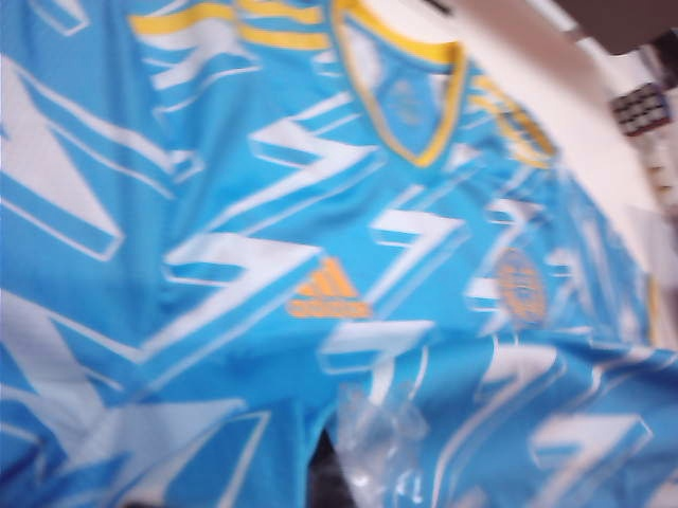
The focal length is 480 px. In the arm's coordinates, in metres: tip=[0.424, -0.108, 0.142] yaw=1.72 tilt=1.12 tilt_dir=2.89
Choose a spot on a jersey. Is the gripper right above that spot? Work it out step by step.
Jersey: pixel (273, 203)
Where the gripper would land: (126, 468)
Offset right in the image ~ 0.044 m
Offset up in the image ~ 0.128 m
Image right, in the arm's axes = (cos(yaw), sin(yaw)) = (cos(1.72), sin(1.72)) = (-0.149, 0.989)
Image up, in the arm's axes = (-sin(yaw), cos(yaw)) = (-0.989, -0.149)
Move = offset right * image right + offset up * image up = 0.044 * (-0.149, 0.989) + 0.128 * (-0.989, -0.149) = (-0.133, 0.024) m
Target = tip + move = (0.424, -0.108) + (-0.133, 0.024) = (0.291, -0.084) m
Length of the move = sqrt((-0.133)**2 + 0.024**2) = 0.135 m
Lined up (within 0.02 m)? 0.135 >= 0.02, so no
